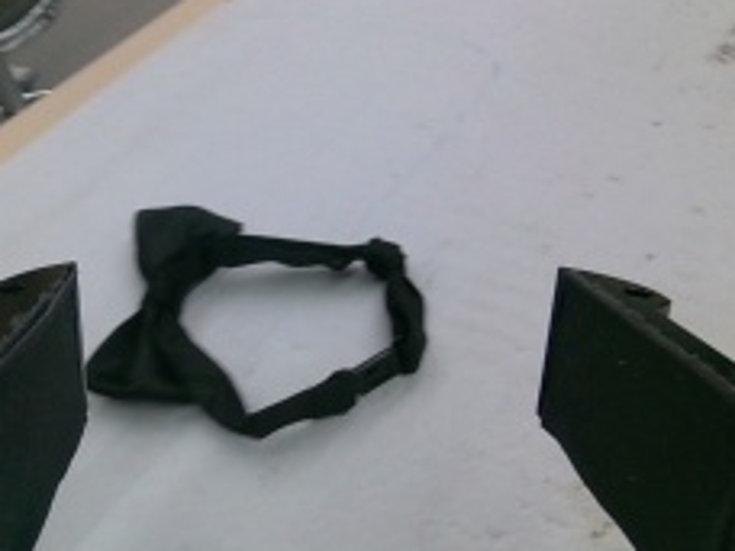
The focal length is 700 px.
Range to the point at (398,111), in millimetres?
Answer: 352 mm
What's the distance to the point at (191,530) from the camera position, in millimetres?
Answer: 210 mm
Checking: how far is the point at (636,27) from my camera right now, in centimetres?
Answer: 38.2 cm
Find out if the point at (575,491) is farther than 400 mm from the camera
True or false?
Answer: False
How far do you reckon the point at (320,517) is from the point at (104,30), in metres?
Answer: 1.997 m
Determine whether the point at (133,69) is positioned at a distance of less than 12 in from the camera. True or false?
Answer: False
